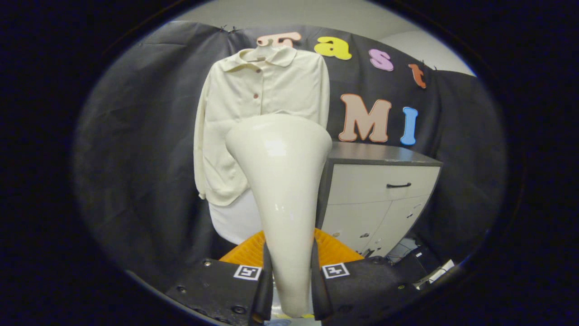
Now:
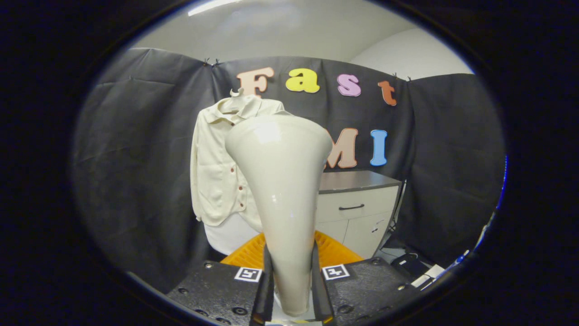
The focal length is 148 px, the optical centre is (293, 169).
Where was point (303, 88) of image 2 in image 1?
[334, 54]
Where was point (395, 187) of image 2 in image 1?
[437, 168]
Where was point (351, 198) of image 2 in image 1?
[399, 175]
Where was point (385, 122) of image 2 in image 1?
[416, 102]
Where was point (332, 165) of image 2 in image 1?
[363, 136]
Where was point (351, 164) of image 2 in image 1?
[383, 138]
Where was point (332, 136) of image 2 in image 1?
[366, 106]
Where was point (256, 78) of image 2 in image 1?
[280, 40]
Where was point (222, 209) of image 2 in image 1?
[235, 183]
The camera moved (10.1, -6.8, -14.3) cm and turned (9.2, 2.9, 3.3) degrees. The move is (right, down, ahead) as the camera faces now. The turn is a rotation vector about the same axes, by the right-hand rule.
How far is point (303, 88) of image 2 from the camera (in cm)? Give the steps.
Match in image 1: (334, 54)
Lens distortion: too large to triangulate
Depth ≈ 85.7 cm
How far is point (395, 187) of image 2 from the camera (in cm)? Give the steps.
Match in image 1: (437, 168)
Lens distortion: too large to triangulate
Depth ≈ 56.3 cm
